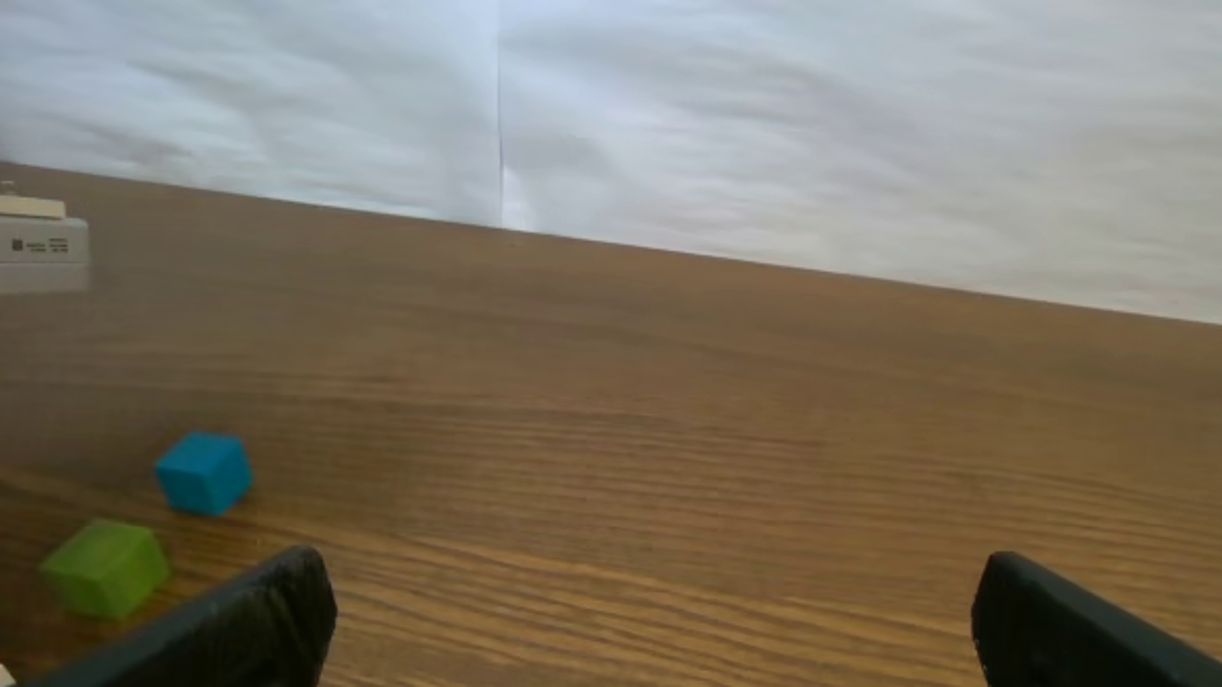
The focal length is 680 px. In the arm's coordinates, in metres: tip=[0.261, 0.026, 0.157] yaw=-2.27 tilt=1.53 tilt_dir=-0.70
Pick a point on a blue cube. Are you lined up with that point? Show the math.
Blue cube: at (204, 472)
Going straight down, the gripper lands: below the picture
Offset right in the picture ≈ -0.201 m
Offset up in the picture ≈ 0.171 m
Picture right, in the arm's axes = (cos(yaw), sin(yaw)) = (cos(-2.27), sin(-2.27)) = (-0.644, -0.765)
Picture up, in the arm's axes = (-sin(yaw), cos(yaw)) = (0.765, -0.644)
Move = offset right × picture right + offset up × picture up = -0.201 × (-0.644, -0.765) + 0.171 × (0.765, -0.644) = (0.260, 0.044) m
Goal = tip + move = (0.261, 0.026) + (0.260, 0.044) = (0.521, 0.070) m
Distance to move = √(0.260² + 0.044²) = 0.264 m
Lined up (within 0.02 m)? 0.264 ≥ 0.02, so no
